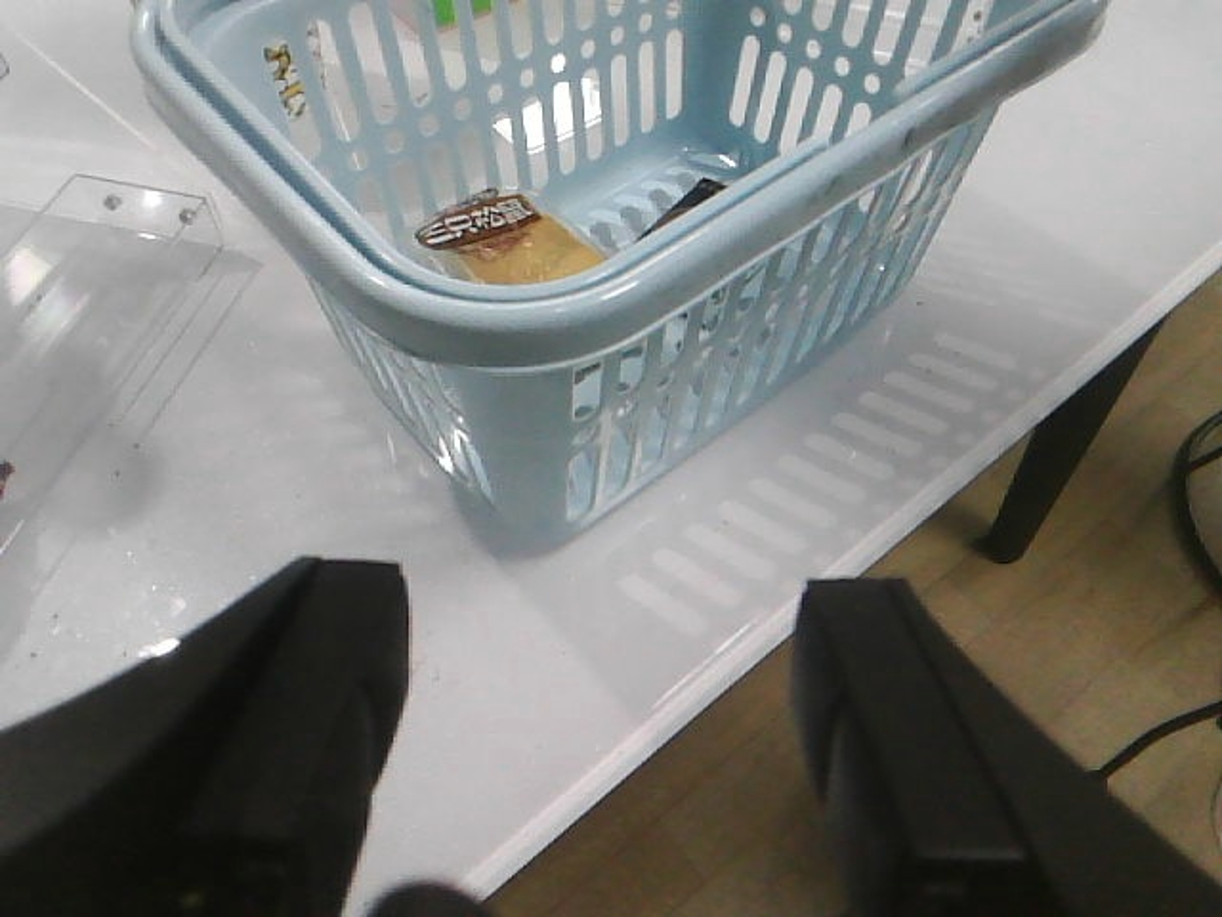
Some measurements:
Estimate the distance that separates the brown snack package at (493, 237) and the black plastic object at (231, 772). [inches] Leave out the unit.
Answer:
14.4
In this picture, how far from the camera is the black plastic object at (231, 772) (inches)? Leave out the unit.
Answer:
3.2
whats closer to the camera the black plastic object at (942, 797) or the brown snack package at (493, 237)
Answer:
black plastic object
